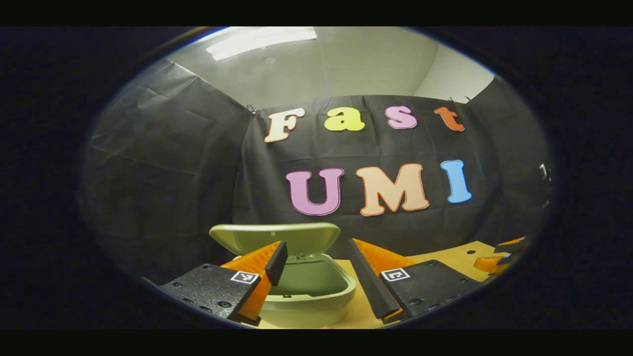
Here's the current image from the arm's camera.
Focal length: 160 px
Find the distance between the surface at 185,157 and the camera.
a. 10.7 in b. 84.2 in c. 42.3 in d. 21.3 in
d
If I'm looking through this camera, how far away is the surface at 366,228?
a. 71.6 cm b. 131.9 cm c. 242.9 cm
a
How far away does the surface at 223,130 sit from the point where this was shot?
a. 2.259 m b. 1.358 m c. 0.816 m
c
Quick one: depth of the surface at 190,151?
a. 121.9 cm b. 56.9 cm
b
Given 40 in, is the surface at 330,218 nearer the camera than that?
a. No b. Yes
b
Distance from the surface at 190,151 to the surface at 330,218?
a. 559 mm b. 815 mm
b
